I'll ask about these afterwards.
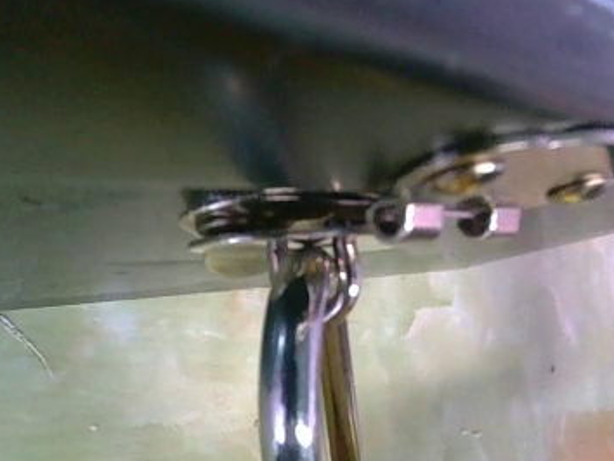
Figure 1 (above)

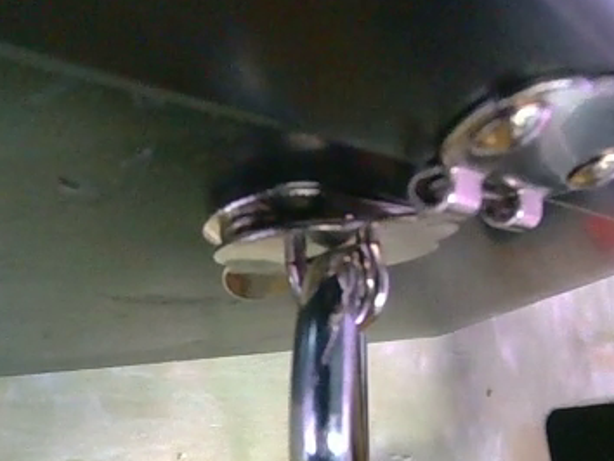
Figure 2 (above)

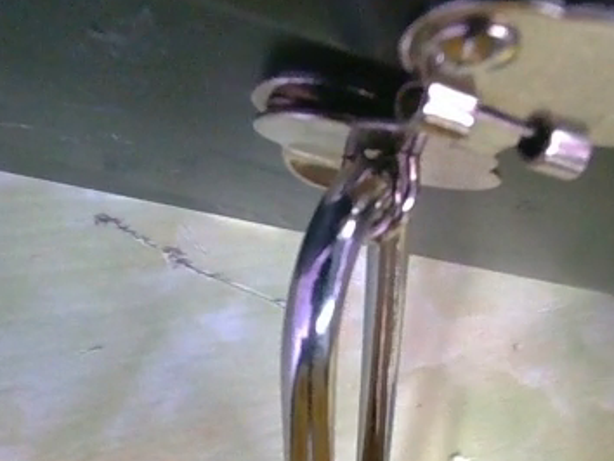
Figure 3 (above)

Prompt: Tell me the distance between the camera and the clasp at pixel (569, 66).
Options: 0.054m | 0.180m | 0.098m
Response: 0.054m

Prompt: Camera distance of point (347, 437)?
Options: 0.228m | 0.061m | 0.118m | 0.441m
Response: 0.118m

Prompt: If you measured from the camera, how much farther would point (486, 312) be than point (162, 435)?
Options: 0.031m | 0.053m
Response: 0.031m

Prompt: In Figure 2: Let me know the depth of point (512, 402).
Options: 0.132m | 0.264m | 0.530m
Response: 0.264m

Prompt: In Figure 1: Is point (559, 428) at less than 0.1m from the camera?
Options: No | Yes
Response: No

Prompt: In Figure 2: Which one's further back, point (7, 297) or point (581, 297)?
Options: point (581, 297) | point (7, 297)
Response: point (581, 297)

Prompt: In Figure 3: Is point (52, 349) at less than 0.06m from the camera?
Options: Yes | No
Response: No

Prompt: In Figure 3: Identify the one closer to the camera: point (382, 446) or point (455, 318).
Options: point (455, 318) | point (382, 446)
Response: point (382, 446)

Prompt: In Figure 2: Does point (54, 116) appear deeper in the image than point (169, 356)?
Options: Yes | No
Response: No

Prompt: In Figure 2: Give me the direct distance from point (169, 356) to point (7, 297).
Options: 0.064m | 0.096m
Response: 0.064m

